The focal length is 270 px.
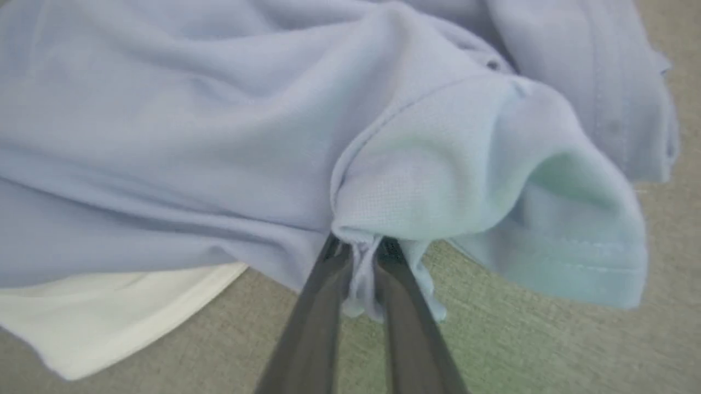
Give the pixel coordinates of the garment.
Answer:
(164, 137)

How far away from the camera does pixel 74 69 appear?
12.7cm

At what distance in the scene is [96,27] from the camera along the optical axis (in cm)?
12.7

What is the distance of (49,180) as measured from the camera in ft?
0.373

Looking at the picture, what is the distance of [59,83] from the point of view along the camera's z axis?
4.96 inches

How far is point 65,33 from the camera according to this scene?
0.423 feet

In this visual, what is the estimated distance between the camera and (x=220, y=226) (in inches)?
4.27
